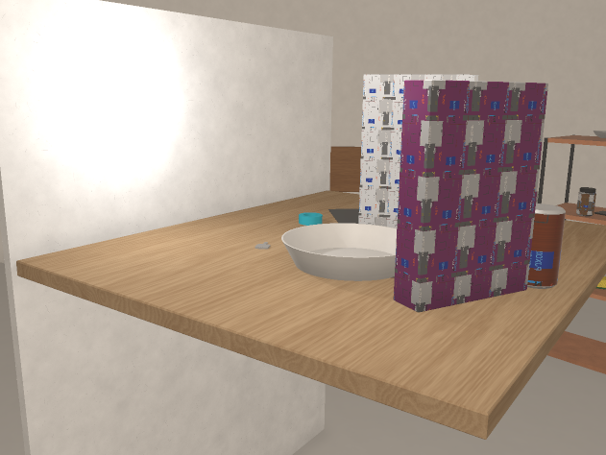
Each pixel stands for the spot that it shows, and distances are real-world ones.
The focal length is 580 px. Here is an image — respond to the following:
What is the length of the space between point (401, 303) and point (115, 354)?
67.4cm

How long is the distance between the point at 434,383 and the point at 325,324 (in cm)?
18.5

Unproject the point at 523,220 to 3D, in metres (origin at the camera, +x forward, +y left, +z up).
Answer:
(0.850, -0.322, 0.010)

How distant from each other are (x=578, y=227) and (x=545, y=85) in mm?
604

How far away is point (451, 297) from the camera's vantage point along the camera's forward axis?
2.663 ft

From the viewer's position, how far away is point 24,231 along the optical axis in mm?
1010

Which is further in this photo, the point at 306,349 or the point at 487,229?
the point at 487,229

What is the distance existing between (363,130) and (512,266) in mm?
375

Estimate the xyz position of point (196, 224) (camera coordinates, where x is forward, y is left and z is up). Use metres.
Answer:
(1.300, 0.237, 0.007)

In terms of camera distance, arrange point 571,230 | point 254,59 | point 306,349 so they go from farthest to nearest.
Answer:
point 254,59 → point 571,230 → point 306,349

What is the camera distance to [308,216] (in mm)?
1303

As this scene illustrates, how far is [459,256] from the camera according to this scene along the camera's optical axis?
803 millimetres

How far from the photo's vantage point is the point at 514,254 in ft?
2.805

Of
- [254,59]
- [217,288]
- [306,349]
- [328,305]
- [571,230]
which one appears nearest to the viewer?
[306,349]

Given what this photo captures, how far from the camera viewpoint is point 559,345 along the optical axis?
102.85 inches

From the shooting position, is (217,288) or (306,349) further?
(217,288)

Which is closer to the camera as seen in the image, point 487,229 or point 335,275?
point 487,229

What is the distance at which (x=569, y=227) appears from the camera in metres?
1.308

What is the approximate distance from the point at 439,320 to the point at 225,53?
2.811 ft

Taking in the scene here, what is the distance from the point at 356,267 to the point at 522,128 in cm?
31.1

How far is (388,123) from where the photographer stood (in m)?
1.058

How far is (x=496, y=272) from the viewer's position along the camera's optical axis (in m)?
0.845

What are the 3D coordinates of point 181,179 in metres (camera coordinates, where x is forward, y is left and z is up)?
(1.286, 0.269, 0.107)
